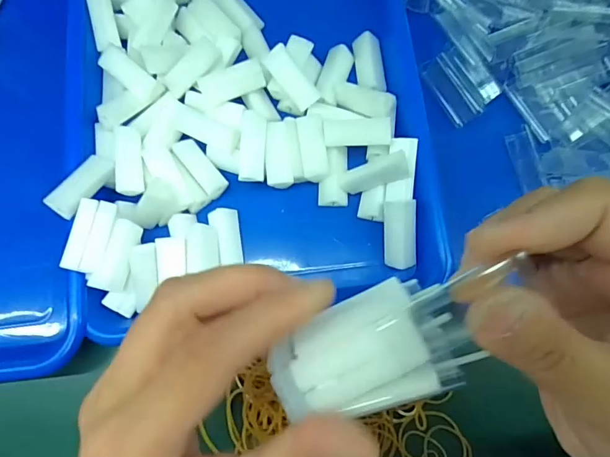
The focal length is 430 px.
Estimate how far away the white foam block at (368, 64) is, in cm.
32.6
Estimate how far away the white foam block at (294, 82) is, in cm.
30.1
